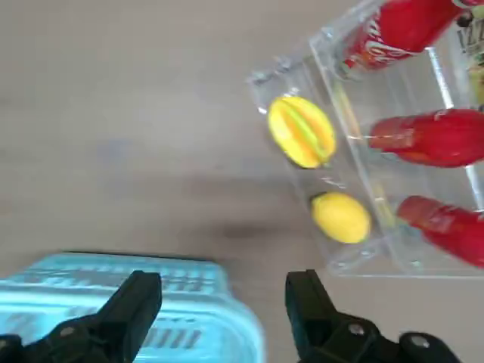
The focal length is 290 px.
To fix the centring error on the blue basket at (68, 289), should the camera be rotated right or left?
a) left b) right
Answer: a) left
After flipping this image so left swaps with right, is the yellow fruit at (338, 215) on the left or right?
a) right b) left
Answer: b) left
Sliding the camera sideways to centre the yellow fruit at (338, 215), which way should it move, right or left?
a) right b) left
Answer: a) right
